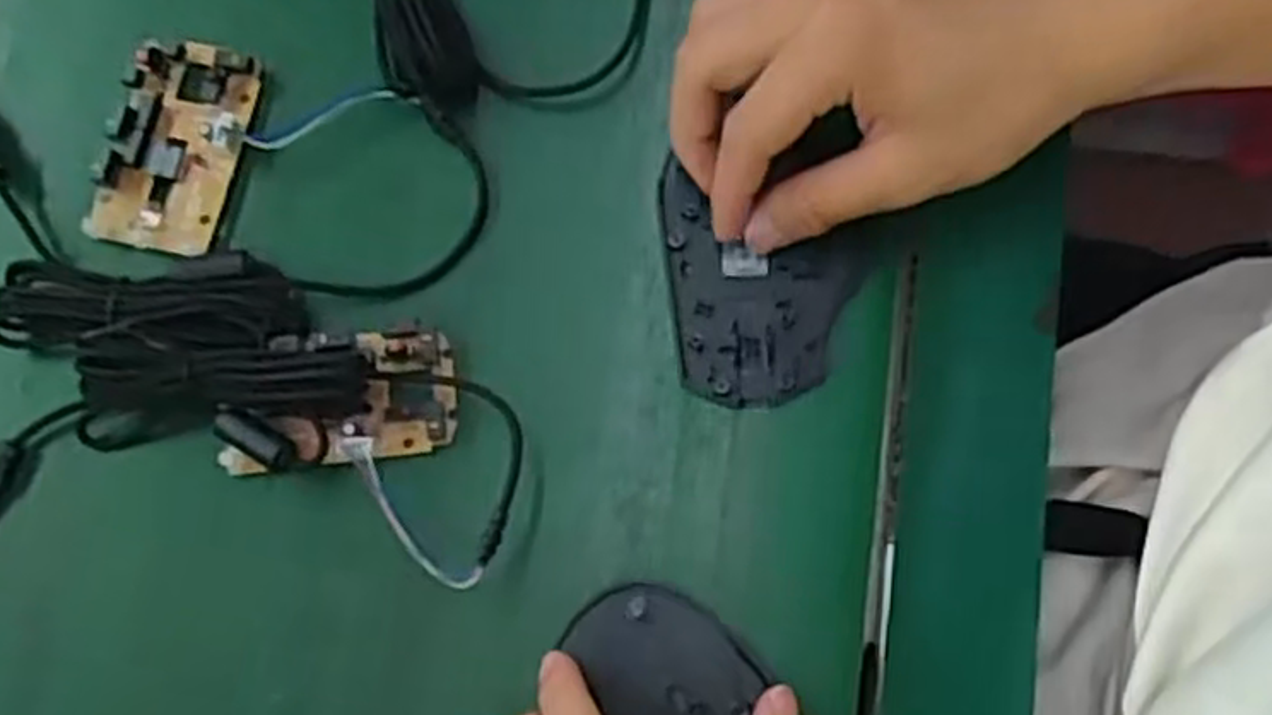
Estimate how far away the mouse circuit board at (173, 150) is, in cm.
42.4
